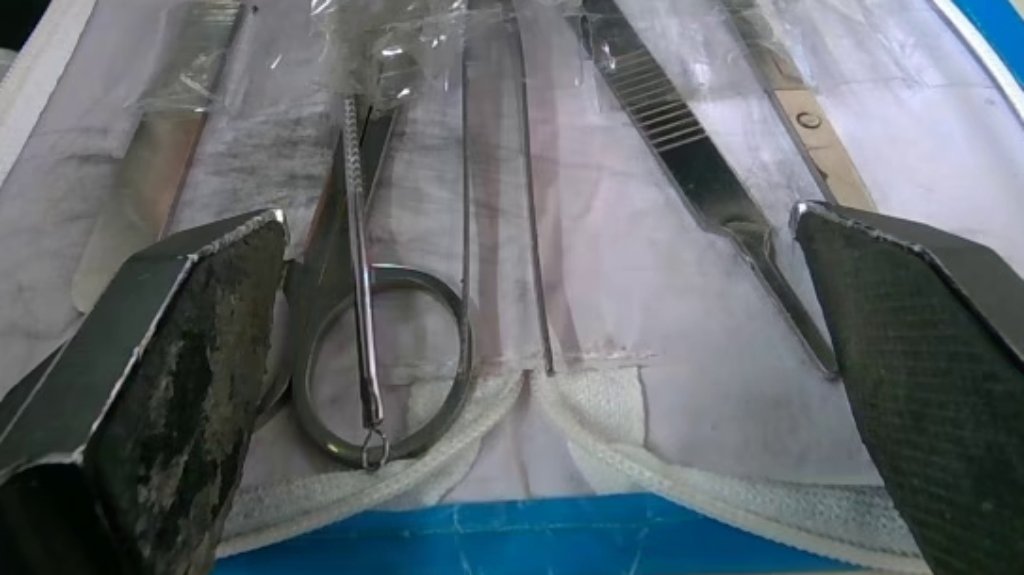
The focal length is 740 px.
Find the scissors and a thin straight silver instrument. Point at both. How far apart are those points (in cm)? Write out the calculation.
Scissors: pixel (332, 278), depth ≈ 10.0 cm
Thin straight silver instrument: pixel (153, 170), depth ≈ 11.4 cm
Gap across the image ≈ 3.4 cm
Depth gap = 11.4 - 10.0 = 1.4 cm
Straight-line distance = sqrt(gap across the image^2 + depth gap^2) = sqrt(3.4^2 + 1.4^2) = 3.7 cm
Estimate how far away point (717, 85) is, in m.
0.121
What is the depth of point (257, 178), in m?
0.112
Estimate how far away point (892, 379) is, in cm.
7.4
